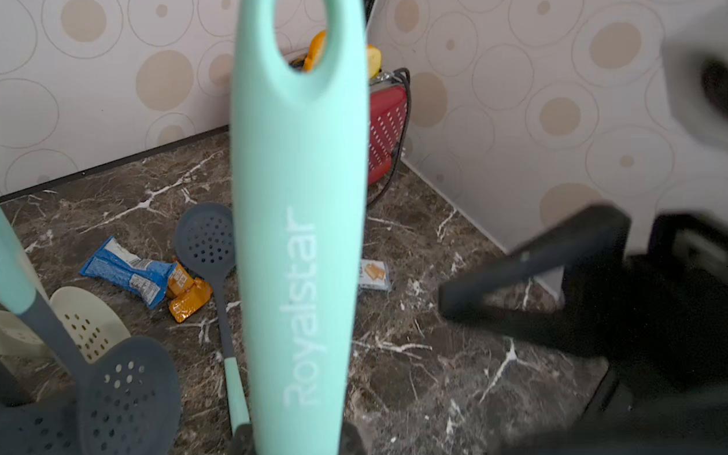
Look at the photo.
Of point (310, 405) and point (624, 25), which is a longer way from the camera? point (624, 25)
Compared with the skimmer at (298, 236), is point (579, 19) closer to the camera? no
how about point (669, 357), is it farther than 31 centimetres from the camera no
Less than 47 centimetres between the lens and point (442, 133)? no
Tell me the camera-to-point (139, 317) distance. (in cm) 46.0 centimetres
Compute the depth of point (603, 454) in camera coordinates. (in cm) 11.1 centimetres
